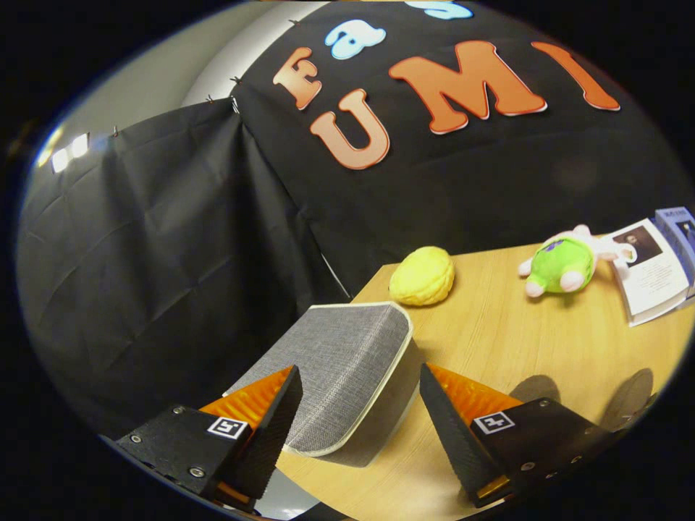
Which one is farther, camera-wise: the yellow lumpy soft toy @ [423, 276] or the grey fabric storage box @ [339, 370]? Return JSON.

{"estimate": "yellow lumpy soft toy"}

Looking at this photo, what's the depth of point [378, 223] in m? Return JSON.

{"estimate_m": 0.915}

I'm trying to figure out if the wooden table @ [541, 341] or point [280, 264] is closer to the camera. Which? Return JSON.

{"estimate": "wooden table @ [541, 341]"}

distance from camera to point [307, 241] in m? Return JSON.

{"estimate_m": 1.057}

